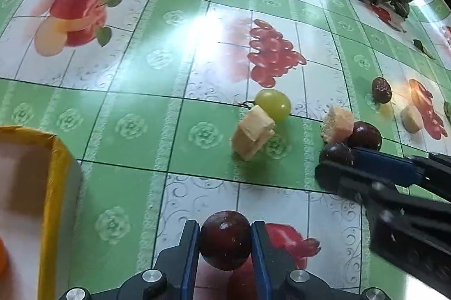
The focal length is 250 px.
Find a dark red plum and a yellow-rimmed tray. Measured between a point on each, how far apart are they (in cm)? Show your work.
Dark red plum: pixel (226, 246), depth ≈ 10.9 cm
Yellow-rimmed tray: pixel (52, 189), depth ≈ 10.5 cm
Offset across the image ≈ 8.9 cm
Depth offset = 10.9 - 10.5 = 0.4 cm
Straight-line distance = √(offset across the image² + depth offset²) = √(8.9² + 0.4²) = 8.9 cm
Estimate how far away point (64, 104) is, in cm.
16.5
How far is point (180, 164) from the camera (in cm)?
16.2
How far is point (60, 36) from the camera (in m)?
0.17
